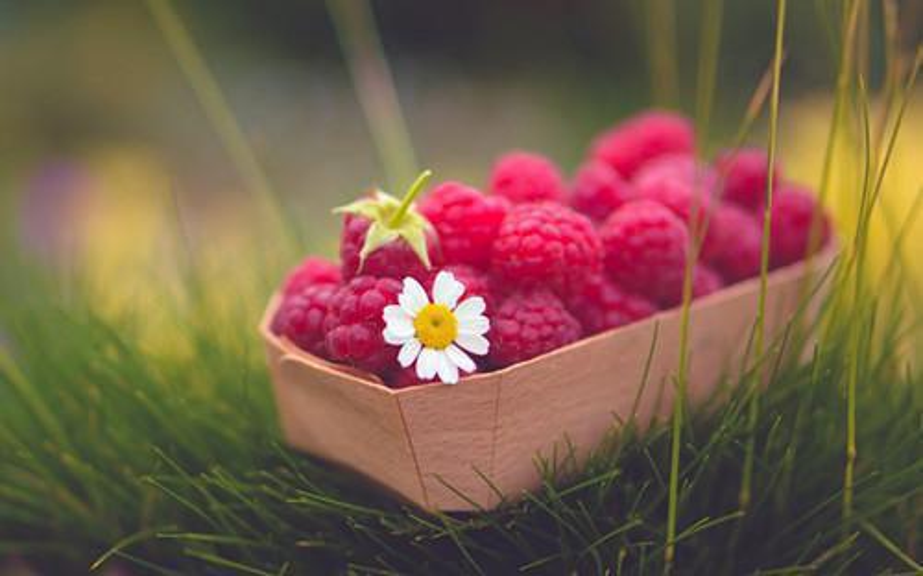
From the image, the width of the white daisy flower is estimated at 20 millimeters.
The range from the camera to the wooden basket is 311 millimeters.
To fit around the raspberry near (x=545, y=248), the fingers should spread 21 millimeters.
